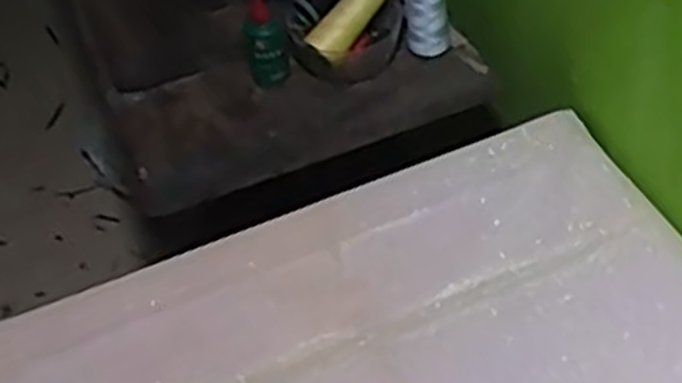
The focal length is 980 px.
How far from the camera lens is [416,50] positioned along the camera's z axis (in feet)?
3.542

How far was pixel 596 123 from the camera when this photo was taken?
97.7 cm

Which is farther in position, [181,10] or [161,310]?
[181,10]

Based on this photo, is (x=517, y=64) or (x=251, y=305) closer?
(x=251, y=305)

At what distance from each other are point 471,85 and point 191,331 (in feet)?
1.326

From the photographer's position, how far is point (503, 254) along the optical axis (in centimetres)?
87.5

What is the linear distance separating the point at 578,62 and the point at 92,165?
4.480 ft

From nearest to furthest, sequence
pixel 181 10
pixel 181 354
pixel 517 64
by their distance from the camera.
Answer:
pixel 181 354, pixel 517 64, pixel 181 10

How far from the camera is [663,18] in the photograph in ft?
2.607

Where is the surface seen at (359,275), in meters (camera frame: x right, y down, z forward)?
(0.018, 0.075, 0.875)

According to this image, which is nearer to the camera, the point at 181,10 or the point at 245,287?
the point at 245,287

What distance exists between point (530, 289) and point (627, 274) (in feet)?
0.285

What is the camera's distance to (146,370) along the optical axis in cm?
84.6

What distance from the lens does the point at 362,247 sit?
895 millimetres

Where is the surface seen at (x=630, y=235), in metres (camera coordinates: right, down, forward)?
(0.261, 0.040, 0.866)

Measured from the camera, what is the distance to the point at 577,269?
0.859m

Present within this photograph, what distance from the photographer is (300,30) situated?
1.064 m

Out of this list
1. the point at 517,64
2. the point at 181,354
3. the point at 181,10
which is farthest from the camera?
the point at 181,10

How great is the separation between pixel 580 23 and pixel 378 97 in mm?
228

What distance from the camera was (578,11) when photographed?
94.7 centimetres

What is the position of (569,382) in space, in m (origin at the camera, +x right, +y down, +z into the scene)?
(0.185, 0.155, 0.787)

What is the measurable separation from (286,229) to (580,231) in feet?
0.882
